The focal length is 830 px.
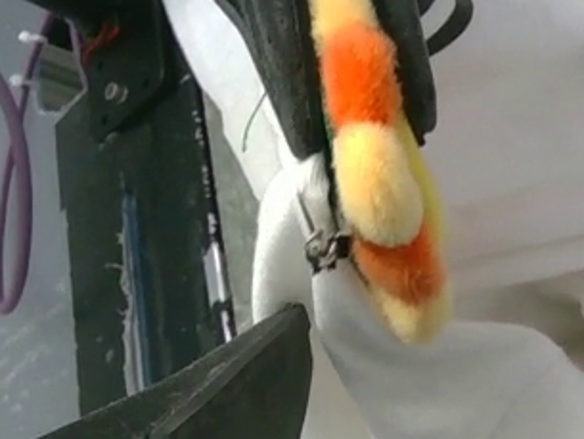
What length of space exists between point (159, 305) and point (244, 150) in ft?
0.302

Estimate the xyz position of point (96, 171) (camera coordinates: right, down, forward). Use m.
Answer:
(-0.108, -0.027, 0.520)

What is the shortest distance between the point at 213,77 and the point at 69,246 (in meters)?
0.143

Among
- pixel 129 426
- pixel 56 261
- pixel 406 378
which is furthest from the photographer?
pixel 56 261

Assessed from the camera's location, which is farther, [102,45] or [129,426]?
[102,45]

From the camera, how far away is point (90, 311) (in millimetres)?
488

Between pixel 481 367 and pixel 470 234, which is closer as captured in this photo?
pixel 481 367

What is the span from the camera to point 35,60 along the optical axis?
61.4cm

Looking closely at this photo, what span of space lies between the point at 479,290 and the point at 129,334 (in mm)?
291

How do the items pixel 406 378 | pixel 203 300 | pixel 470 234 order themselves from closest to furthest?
pixel 406 378 → pixel 470 234 → pixel 203 300

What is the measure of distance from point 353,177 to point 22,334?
458mm

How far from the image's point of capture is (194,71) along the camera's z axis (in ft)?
1.556

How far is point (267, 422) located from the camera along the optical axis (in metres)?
0.126

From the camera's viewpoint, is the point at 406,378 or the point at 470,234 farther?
the point at 470,234

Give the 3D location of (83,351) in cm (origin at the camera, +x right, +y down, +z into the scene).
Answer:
(-10.7, 7.1, 48.2)

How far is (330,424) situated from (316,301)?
0.033 meters

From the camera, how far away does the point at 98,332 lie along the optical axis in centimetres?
47.5

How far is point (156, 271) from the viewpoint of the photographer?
1.486 feet

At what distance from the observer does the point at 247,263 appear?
400mm

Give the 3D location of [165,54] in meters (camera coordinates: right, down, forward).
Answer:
(-0.066, -0.090, 0.487)

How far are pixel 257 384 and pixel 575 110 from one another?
175 millimetres

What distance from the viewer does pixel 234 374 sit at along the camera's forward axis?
11.4 centimetres

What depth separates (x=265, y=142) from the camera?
1.323 feet
